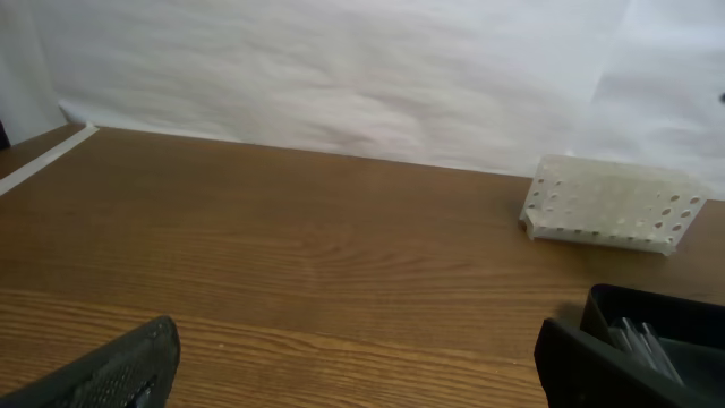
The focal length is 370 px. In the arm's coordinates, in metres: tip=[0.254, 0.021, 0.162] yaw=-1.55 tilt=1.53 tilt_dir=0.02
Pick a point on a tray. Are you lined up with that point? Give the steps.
Tray: pixel (664, 323)
Going straight down, the gripper lands: below the picture
Offset right in the picture ≈ 0.288 m
Offset up in the picture ≈ 0.192 m
Picture right, in the arm's axes = (cos(yaw), sin(yaw)) = (cos(-1.55), sin(-1.55)) = (0.021, -1.000)
Picture up, in the arm's axes = (-sin(yaw), cos(yaw)) = (1.000, 0.021)
Move = offset right × picture right + offset up × picture up = 0.288 × (0.021, -1.000) + 0.192 × (1.000, 0.021) = (0.198, -0.284) m
Target = tip + move = (0.254, 0.021) + (0.198, -0.284) = (0.452, -0.263) m
Distance to move = √(0.198² + (-0.284)²) = 0.346 m
Lined up (within 0.02 m)? 0.346 ≥ 0.02, so no
